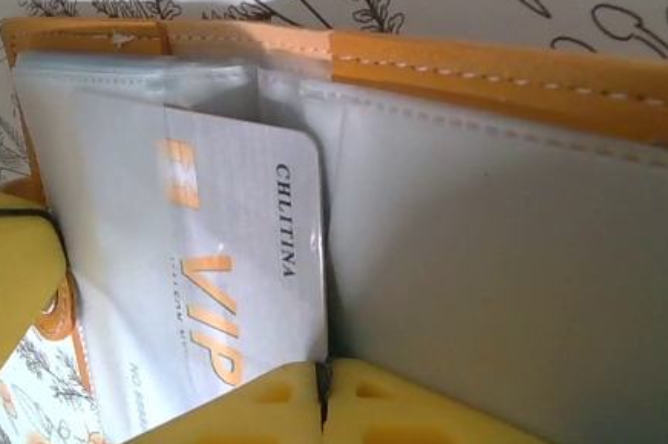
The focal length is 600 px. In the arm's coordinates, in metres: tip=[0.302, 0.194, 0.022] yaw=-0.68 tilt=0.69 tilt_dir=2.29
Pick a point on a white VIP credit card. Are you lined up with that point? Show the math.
White VIP credit card: pixel (198, 254)
Spot straight below the gripper: (364, 354)
Offset right in the image ≈ -0.022 m
Offset up in the image ≈ 0.018 m
Image right, in the arm's axes = (cos(yaw), sin(yaw)) = (cos(-0.68), sin(-0.68)) = (0.778, -0.629)
Image up, in the arm's axes = (-sin(yaw), cos(yaw)) = (0.629, 0.778)
Move = offset right · image right + offset up · image up = -0.022 · (0.778, -0.629) + 0.018 · (0.629, 0.778) = (-0.006, 0.028) m
New position = tip + move = (0.302, 0.194) + (-0.006, 0.028) = (0.296, 0.222) m
Length of the move = √((-0.006)² + 0.028²) = 0.029 m
Lined up (within 0.02 m)? 0.029 ≥ 0.02, so no
